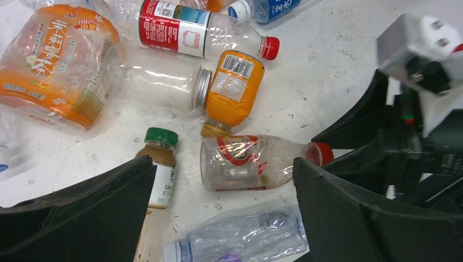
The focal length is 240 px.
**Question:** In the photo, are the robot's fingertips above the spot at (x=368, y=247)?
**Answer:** Yes.

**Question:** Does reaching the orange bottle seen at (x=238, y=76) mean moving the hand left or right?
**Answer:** Right, as far as I can tell.

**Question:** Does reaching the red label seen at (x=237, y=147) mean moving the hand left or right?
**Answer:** Right, as far as I can tell.

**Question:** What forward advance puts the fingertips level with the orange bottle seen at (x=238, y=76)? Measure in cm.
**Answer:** Close to 15 cm.

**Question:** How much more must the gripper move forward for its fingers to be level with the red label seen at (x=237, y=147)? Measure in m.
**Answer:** It's 0.06 m.

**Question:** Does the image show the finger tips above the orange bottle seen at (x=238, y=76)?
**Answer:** No.

